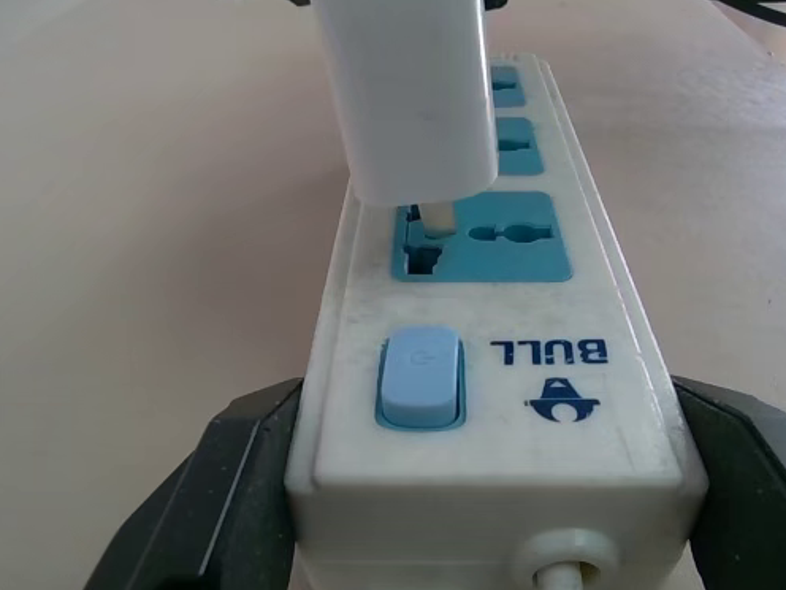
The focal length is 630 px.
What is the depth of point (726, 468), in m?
0.079
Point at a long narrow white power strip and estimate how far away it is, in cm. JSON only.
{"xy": [496, 430], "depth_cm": 8.6}
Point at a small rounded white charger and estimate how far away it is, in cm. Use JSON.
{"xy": [406, 78], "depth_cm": 8.4}
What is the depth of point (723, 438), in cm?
8.0
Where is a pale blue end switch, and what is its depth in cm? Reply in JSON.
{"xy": [419, 379], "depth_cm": 8.9}
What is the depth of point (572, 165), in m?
0.147
